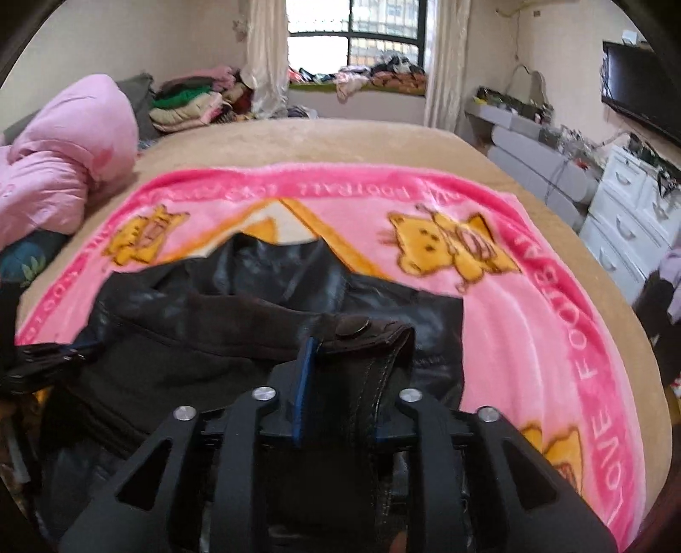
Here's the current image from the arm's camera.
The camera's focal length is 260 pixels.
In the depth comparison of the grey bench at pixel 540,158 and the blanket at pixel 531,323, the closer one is the blanket.
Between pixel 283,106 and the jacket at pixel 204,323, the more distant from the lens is pixel 283,106.
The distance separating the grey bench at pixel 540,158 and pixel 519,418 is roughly 1.70 m.
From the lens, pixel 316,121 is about 1.29 m away.
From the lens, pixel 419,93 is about 2.02 m away.
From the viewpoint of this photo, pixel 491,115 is 1.62 m away.
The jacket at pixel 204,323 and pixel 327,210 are 0.30 m apart.
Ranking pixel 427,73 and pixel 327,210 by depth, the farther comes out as pixel 427,73.
